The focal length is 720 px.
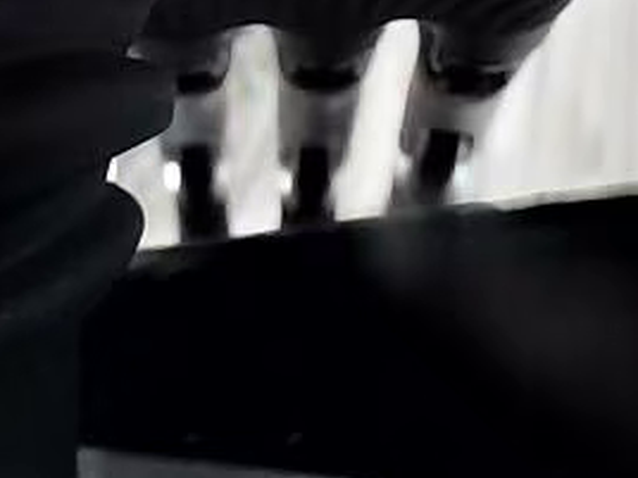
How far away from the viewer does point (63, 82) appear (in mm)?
52

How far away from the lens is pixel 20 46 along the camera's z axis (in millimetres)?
48

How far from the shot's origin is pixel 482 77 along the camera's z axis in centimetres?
11.4

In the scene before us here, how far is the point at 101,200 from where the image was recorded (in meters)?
0.059

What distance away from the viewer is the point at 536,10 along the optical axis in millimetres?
90
